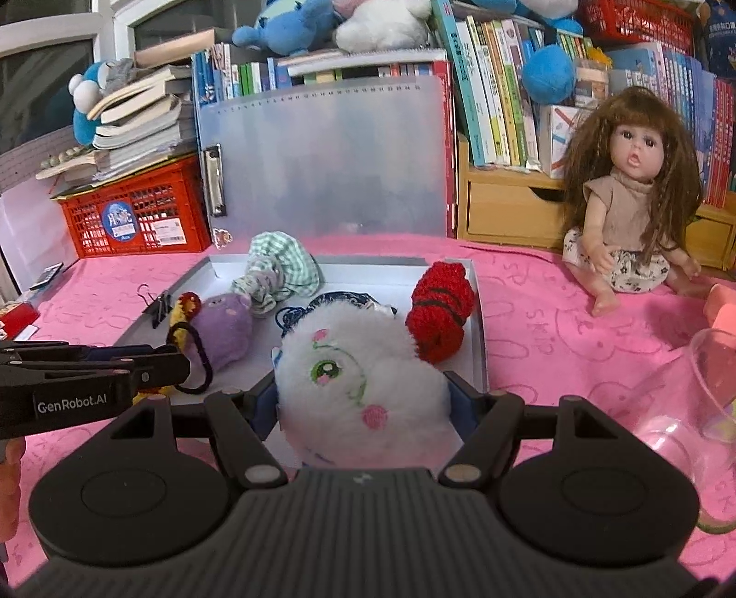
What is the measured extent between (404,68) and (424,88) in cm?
4.6

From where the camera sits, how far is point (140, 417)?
0.233 feet

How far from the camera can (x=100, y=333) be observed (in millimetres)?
317

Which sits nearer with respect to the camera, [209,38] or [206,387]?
[206,387]

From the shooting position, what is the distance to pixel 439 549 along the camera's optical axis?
38 mm

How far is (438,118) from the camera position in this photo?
1.166 feet

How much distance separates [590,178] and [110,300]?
0.624 m

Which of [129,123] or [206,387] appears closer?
[206,387]

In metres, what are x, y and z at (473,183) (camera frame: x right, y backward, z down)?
(0.137, -0.396, -0.135)

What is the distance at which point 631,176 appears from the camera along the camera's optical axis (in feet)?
0.877

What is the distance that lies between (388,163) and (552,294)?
0.241 m

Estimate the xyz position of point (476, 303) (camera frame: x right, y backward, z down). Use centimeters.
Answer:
(9.2, -27.0, 0.9)

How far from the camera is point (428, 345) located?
237 mm

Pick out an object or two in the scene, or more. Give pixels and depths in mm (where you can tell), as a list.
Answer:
- fluffy white plush (364, 372): 115 mm
- red crochet roll (439, 313): 242 mm
- glass cup (690, 414)

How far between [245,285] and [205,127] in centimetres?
26.3

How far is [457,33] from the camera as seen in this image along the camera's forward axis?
33.1 centimetres

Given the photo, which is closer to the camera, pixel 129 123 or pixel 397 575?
pixel 397 575

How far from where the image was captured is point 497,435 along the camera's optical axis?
2.72 inches
